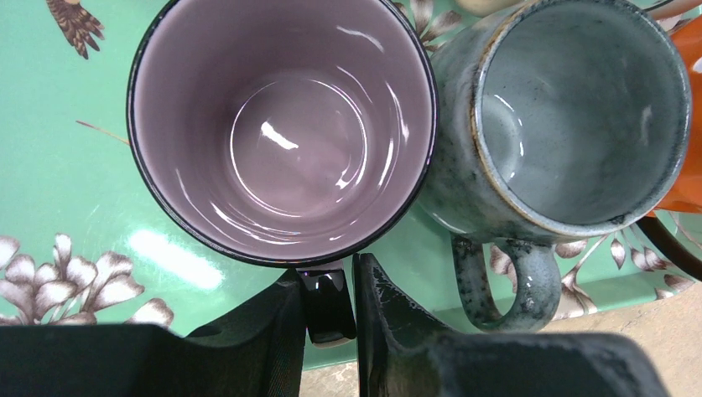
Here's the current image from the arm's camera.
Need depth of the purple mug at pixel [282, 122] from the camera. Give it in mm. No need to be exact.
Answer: 141
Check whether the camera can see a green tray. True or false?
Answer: true
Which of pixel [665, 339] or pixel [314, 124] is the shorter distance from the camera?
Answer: pixel [314, 124]
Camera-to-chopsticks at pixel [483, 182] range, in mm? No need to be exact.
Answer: no chopsticks visible
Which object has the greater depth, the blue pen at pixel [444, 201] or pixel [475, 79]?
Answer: not in view
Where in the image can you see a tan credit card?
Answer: not in view
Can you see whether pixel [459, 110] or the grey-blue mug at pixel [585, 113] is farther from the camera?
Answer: grey-blue mug at pixel [585, 113]
